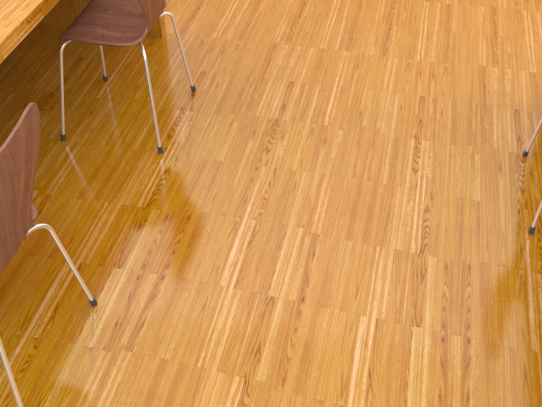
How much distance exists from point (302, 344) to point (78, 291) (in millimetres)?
661

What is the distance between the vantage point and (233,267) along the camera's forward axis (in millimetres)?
2223

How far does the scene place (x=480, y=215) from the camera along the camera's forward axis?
7.83 ft

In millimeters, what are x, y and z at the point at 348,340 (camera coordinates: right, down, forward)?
(210, 371, 2010)

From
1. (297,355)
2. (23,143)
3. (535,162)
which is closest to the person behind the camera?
(23,143)

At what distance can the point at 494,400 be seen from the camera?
1.86 m

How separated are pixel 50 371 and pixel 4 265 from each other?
0.40 metres

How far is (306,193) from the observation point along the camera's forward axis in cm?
248

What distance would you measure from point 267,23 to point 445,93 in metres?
0.91

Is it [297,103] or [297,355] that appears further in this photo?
[297,103]

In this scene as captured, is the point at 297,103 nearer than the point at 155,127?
No

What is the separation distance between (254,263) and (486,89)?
4.33 ft

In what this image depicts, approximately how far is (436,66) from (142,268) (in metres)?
1.57

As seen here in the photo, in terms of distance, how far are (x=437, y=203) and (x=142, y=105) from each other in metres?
1.18

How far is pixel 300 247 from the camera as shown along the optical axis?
2.28m

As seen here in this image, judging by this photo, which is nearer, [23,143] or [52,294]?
[23,143]

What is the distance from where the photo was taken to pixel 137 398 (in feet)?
6.17

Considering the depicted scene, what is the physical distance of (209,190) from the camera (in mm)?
2491

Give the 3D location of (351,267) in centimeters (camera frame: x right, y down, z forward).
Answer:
(24, 19, 222)

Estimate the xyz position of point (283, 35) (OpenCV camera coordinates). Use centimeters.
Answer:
(6, -74, 329)

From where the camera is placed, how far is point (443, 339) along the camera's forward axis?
2.01m

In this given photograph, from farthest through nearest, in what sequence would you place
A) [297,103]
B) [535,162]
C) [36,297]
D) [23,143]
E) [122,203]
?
[297,103] > [535,162] > [122,203] > [36,297] > [23,143]

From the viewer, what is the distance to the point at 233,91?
2.95m
